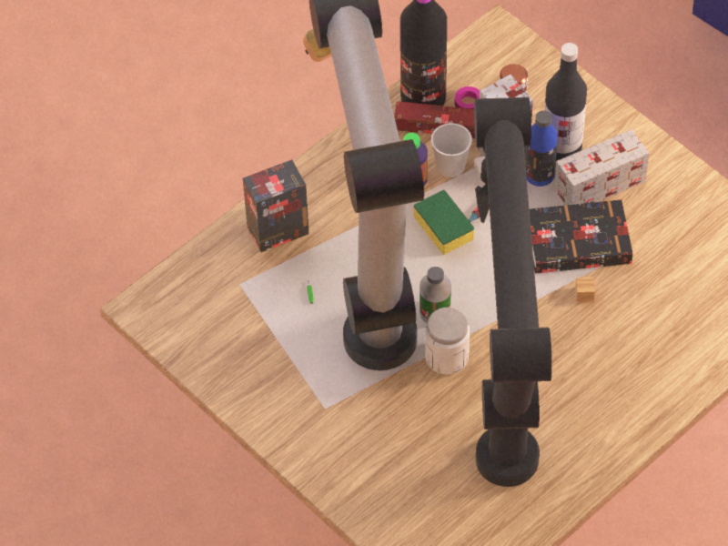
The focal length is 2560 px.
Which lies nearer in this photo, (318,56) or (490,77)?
(318,56)

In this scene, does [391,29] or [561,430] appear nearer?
[561,430]

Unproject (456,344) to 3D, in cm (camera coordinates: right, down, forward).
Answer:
(16.3, 12.6, 450.4)

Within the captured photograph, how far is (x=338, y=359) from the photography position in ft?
15.099

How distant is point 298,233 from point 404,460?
1.687 ft

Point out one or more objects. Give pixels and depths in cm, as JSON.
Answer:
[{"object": "bottle", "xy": [567, 103], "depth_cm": 468.2}]

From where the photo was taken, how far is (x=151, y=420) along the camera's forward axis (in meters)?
5.488

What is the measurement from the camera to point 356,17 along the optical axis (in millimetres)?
4405

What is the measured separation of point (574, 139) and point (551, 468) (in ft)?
2.196

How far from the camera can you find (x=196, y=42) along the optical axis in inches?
239.24

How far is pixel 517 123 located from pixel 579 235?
461mm

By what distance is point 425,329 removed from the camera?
4526 mm

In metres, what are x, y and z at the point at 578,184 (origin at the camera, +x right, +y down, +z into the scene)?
(0.394, -0.163, 4.704)

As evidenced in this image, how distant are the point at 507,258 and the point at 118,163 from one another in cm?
196.1

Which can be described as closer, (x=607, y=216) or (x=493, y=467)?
(x=493, y=467)

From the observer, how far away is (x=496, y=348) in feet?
13.008

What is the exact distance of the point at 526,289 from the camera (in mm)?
4058

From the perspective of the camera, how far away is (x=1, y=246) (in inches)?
226.50
